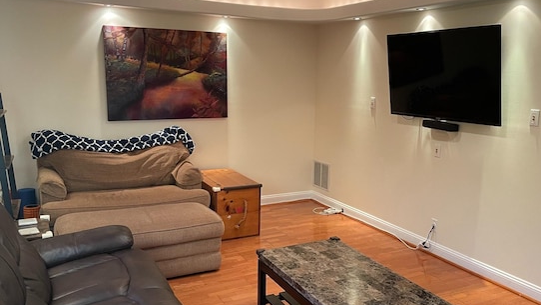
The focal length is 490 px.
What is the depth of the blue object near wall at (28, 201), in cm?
422.7
